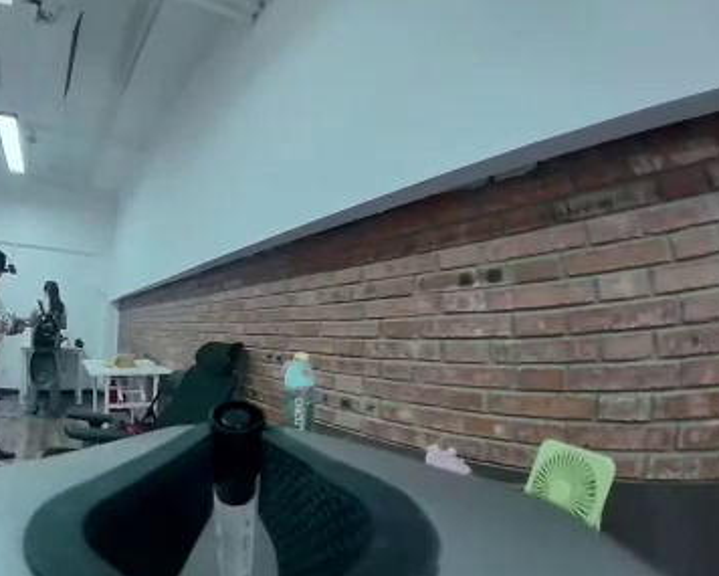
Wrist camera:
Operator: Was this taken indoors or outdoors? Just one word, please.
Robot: Indoors
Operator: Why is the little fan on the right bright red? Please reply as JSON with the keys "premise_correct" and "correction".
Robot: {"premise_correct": false, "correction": "The little fan is light green, not bright red."}
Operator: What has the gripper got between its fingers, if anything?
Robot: There is a slim cylindrical object with a black top and a pale lower part between its fingers.
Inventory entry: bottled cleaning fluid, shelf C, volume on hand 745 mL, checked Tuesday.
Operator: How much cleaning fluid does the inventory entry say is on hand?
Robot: The entry lists 745 mL of cleaning fluid on hand.
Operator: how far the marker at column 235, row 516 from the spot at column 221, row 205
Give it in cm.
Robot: 153 cm
